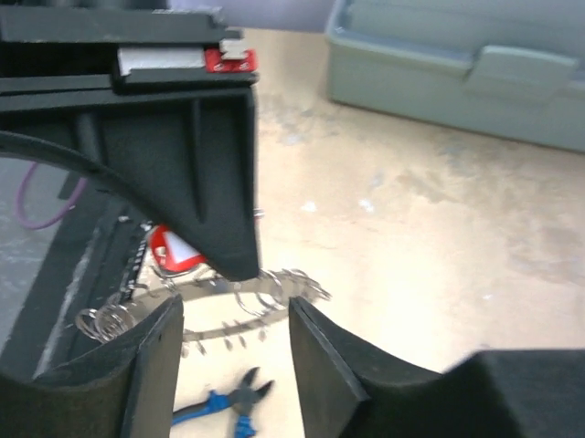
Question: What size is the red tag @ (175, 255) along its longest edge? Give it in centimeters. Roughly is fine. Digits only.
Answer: 2

